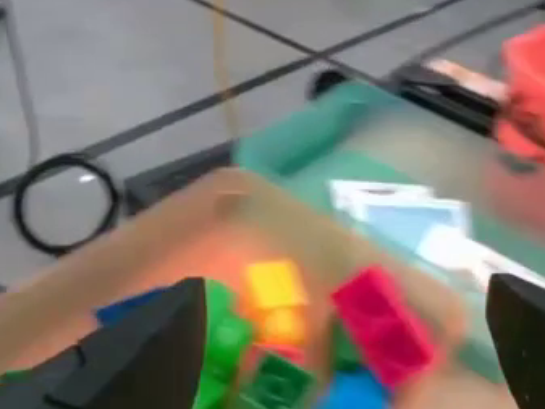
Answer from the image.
Sanity check: how long is the glossy red block at (390, 335) really? [millimetres] Just the number.
60
Which has the larger depth value, the green brick at (275, 395) or the teal translucent tray at (361, 136)?
teal translucent tray
What width must the gripper clear to close on the glossy red block at (390, 335)? [millimetres] Just the number.
35
what is distance of the glossy red block at (390, 335) to the camera
[millimetres] Just the number.
287
